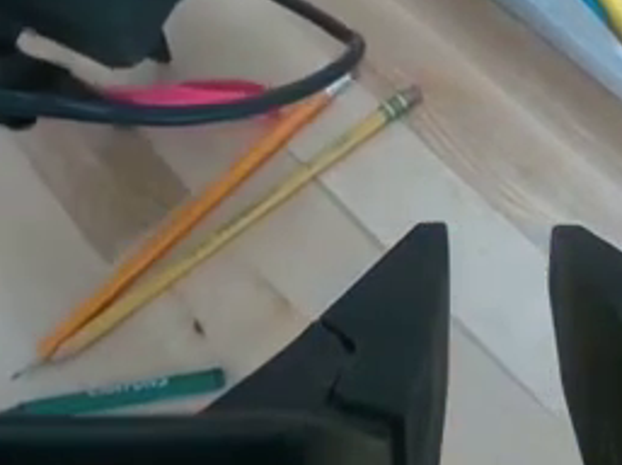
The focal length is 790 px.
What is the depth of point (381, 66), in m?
0.37
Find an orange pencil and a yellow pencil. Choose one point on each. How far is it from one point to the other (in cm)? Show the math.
Orange pencil: pixel (185, 221), depth ≈ 34.0 cm
Yellow pencil: pixel (393, 110), depth ≈ 35.8 cm
Offset across the image ≈ 10.2 cm
Depth offset = 35.8 - 34.0 = 1.8 cm
Distance = sqrt(offset across the image^2 + depth offset^2) = sqrt(10.2^2 + 1.8^2) = 10.4 cm
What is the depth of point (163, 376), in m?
0.31
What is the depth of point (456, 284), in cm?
31.9
